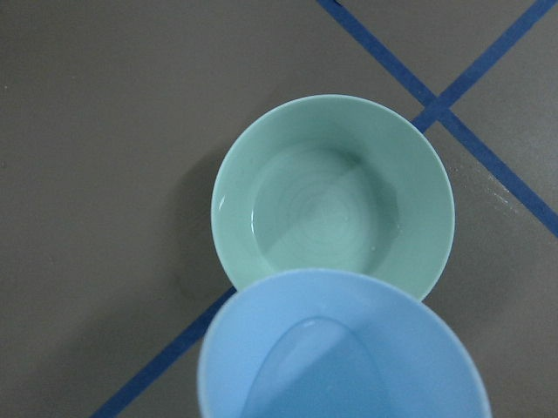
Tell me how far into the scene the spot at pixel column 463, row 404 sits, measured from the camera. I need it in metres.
0.134 m
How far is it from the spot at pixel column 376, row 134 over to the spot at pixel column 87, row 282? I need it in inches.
7.4 in
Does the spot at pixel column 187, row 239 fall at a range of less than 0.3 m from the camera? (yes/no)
yes
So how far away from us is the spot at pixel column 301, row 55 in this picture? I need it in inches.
9.8 in
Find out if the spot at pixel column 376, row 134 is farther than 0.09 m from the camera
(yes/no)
yes
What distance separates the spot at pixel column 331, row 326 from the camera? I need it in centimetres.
15.6 cm
